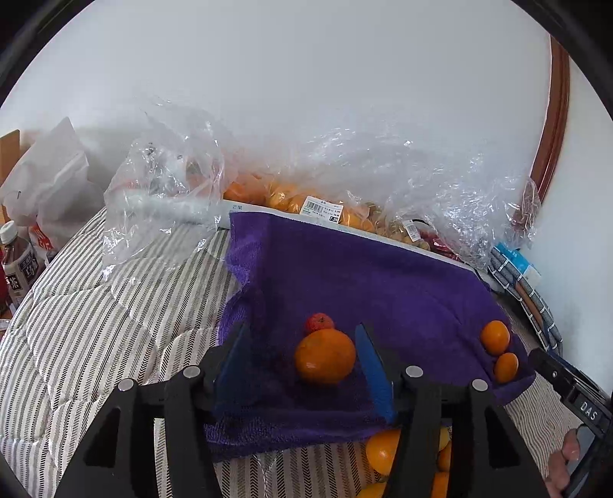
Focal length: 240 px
does the camera sit more than 6 centimeters from the surface at (342, 400)
Yes or no? Yes
does the camera sit more than 80 centimeters from the surface at (242, 147)
Yes or no? No
does the camera sit more than 10 centimeters from the surface at (425, 339)
Yes or no? Yes
does the camera sit more than 22 centimeters from the surface at (125, 310)
Yes or no? No
does the camera sit more than 5 centimeters from the surface at (183, 388)
Yes or no? Yes
